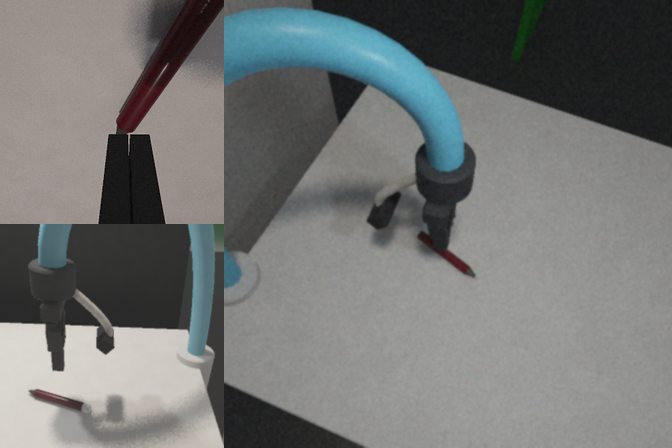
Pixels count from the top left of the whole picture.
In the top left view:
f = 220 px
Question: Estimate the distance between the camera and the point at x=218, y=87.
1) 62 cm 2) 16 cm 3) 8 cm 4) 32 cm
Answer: 2

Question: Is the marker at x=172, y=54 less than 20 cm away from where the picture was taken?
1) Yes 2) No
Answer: 1

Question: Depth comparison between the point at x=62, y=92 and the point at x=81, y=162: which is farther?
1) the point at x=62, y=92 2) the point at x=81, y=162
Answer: 2

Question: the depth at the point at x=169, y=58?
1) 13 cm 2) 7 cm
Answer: 1

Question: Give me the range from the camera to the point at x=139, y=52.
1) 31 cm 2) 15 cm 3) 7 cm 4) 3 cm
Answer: 2

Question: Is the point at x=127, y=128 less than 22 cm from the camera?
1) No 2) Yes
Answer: 2

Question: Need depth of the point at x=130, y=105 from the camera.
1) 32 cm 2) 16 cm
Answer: 2

